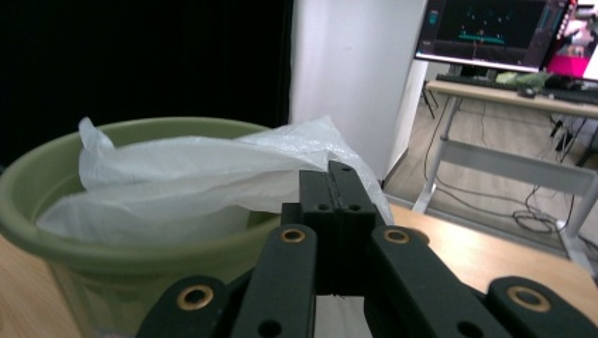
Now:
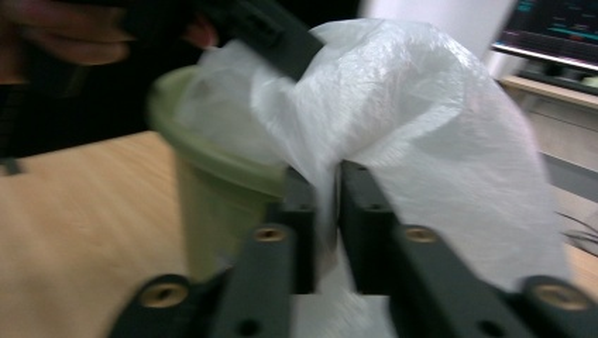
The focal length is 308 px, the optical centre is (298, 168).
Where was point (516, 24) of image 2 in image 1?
[431, 35]
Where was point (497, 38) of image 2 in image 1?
[417, 49]
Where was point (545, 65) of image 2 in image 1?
[461, 67]
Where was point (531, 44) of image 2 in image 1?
[445, 51]
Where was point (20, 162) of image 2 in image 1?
out of view
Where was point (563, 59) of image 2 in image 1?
[475, 61]
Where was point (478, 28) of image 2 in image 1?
[400, 42]
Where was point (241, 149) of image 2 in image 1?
[81, 228]
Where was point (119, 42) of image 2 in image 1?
out of view
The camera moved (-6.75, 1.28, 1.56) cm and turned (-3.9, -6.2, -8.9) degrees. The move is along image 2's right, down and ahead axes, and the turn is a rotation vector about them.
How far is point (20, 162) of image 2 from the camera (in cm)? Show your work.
Match in image 1: out of view, so can't triangulate
Depth ~ 41.5 cm
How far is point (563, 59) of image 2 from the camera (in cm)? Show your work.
Match in image 1: (475, 61)
Lens distortion: small
Corrected for the turn = (475, 61) rotated by (3.9, 6.2, 8.9) degrees = (546, 62)
Disparity in x = 546 - 563 = -17 px
Pixels from centre = 546 - 298 = 248 px
Depth = (focal length * move right - pixels from centre * move ahead) / disparity = (308 * (-6.75) - 248 * 1.56) / (-17) = (-2079 - 386.88) / (-17) = -2465.88 / (-17) = 145.1 cm
